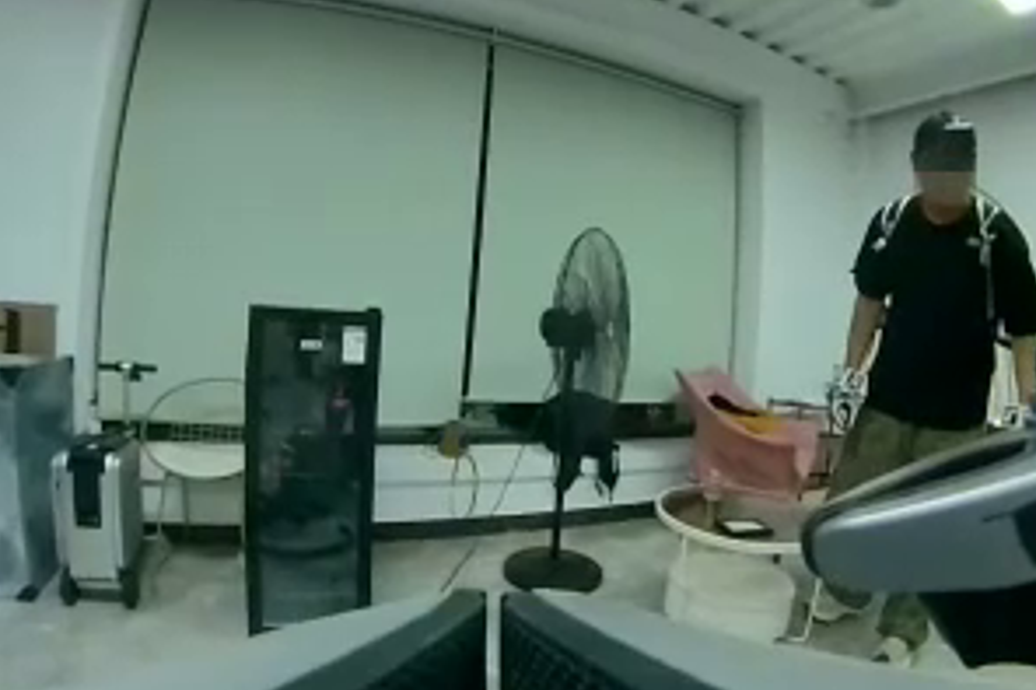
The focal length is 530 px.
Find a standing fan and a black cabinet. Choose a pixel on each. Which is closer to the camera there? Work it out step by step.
Standing fan: pixel (589, 327), depth: about 207.8 cm
Black cabinet: pixel (313, 467), depth: about 149.7 cm
Comparison: 149.7 < 207.8
Closer: black cabinet
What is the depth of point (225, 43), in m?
2.198
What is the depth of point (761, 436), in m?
2.385
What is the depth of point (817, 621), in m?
1.669
